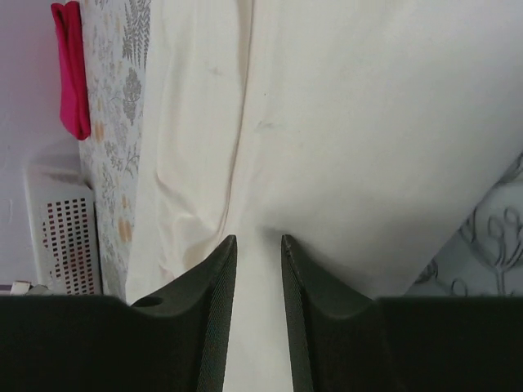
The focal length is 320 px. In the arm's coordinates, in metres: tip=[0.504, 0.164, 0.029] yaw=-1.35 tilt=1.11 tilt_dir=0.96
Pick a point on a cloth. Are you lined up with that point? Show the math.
Cloth: pixel (349, 126)
Going straight down, the gripper lands at: (275, 237)
Offset right in the image ≈ 0.040 m
Offset up in the image ≈ 0.049 m
Image right, in the arm's axes = (cos(yaw), sin(yaw)) = (cos(-1.35), sin(-1.35)) = (0.219, -0.976)
Image up, in the arm's axes = (-sin(yaw), cos(yaw)) = (0.976, 0.219)
Move = offset right · image right + offset up · image up = 0.040 · (0.219, -0.976) + 0.049 · (0.976, 0.219) = (0.057, -0.028) m
Target = tip + move = (0.504, 0.164) + (0.057, -0.028) = (0.561, 0.136) m
Length of the move = √(0.057² + (-0.028)²) = 0.064 m
Lined up (within 0.02 m)? 0.064 ≥ 0.02, so no
